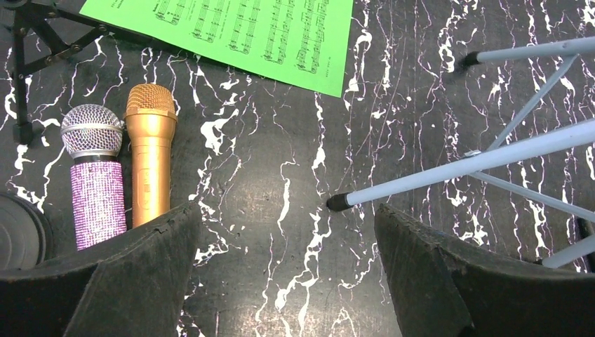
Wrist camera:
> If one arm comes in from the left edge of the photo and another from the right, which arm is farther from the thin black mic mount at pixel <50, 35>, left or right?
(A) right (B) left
A
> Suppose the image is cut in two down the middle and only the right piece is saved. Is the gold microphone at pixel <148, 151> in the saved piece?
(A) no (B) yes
A
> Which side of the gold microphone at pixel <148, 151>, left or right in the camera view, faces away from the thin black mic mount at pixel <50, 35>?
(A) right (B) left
A
